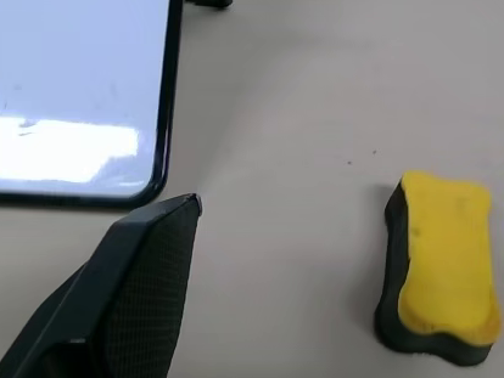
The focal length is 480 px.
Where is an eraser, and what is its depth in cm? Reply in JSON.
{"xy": [440, 263], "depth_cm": 16.2}
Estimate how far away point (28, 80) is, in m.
0.17
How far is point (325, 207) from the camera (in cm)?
19.6
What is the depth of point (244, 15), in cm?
28.2
